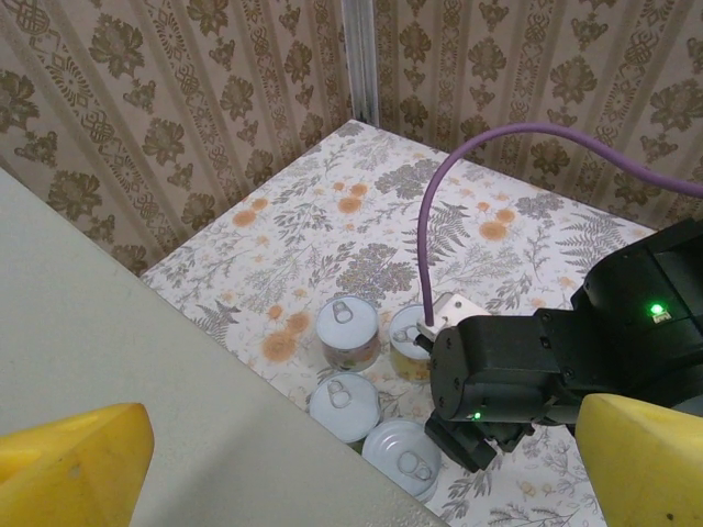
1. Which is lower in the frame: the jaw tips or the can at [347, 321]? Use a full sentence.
In the frame, the jaw tips appear lower than the can at [347, 321].
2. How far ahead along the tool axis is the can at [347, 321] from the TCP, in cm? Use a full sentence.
The approach depth from the fingertips to the can at [347, 321] is about 35.9 centimeters.
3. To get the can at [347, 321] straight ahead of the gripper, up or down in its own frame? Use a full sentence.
In the gripper frame, pointing straight at the can at [347, 321] requires the gripper to move down.
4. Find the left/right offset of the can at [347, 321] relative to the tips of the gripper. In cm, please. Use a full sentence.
For the fingers to line up with the can at [347, 321], the hand should shift 1.2 centimeters to the left.
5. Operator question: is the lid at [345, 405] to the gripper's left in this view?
Yep
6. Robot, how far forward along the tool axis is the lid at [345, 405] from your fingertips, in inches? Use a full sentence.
Along the gripper's pointing direction, the lid at [345, 405] lies ahead of the fingertips by 10.4 inches.
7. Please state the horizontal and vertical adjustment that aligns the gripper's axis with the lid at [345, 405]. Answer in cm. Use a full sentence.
The in-plane displacement from the gripper axis to the lid at [345, 405] amounts to 1.3 centimeters to the left and 25.2 centimeters down.
